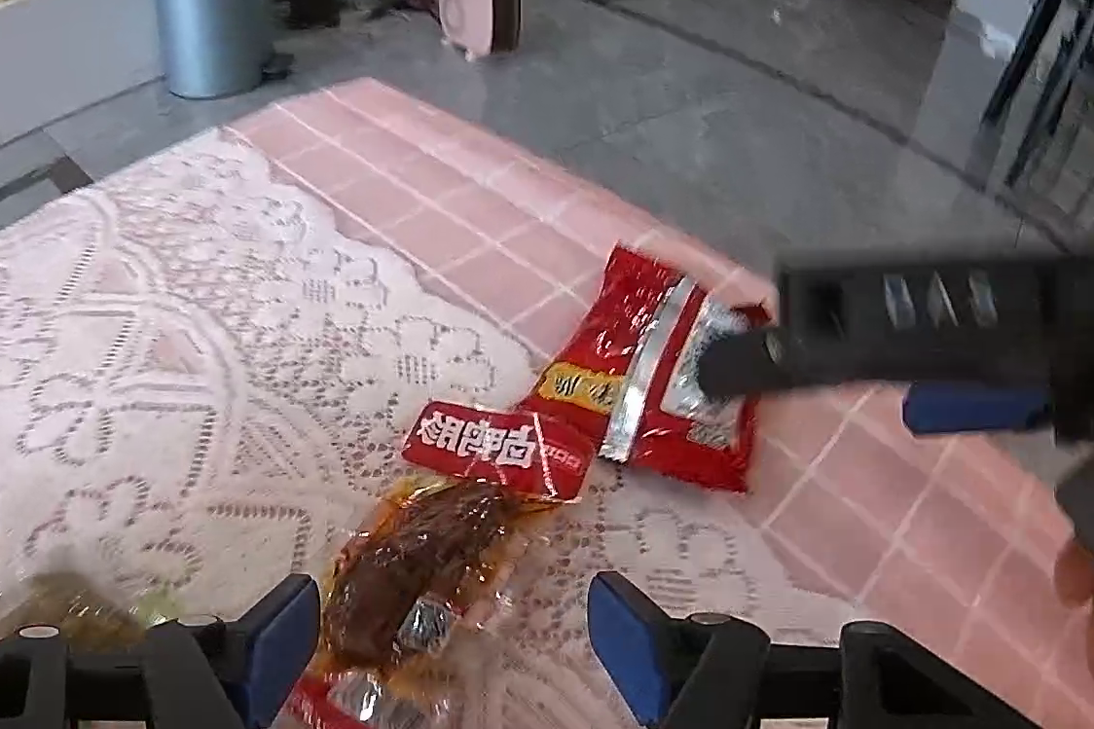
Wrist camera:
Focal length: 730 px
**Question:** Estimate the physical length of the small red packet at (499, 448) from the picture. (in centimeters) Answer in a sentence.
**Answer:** The real-world length of the small red packet at (499, 448) comes to approximately 6.5 cm.

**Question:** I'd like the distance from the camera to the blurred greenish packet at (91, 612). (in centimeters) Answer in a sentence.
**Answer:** The blurred greenish packet at (91, 612) has a depth from the camera of 17.8 cm.

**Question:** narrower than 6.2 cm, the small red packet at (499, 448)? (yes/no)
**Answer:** yes

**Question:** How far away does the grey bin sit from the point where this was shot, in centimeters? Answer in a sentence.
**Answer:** The z-distance from the camera to the grey bin is 119.5 cm.

